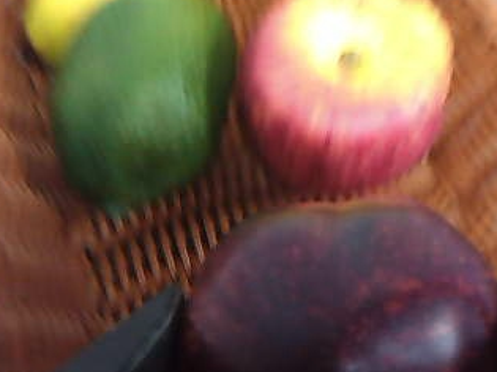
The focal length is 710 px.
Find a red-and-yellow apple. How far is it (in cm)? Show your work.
Location: (344, 74)
Edge pixels: (243, 61), (443, 100)
Size in the image = √((443 − 243)² + (100 − 61)²) = 204 px
True size ≈ 6.3 cm
Distance = focal length × true size ÷ size in the image = 710 × 6.3 ÷ 204 = 21.9 cm
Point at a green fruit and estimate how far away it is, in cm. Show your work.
Location: (141, 90)
Edge pixels: (56, 80), (224, 119)
Size in the image = √((224 − 56)² + (119 − 80)²) = 172 px
True size ≈ 5.5 cm
Distance = focal length × true size ÷ size in the image = 710 × 5.5 ÷ 172 = 22.7 cm
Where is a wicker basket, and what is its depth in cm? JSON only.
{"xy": [26, 273], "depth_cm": 20.9}
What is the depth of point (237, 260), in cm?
12.0
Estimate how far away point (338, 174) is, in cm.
21.7
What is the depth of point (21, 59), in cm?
27.2
